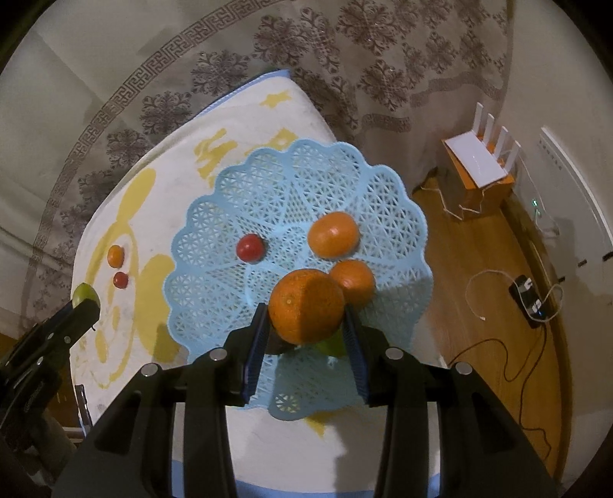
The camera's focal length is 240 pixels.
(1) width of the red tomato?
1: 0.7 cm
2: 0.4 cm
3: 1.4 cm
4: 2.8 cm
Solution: 4
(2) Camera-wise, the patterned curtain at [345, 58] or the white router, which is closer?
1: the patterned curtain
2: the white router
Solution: 1
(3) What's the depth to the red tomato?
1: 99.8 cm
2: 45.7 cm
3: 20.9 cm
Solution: 3
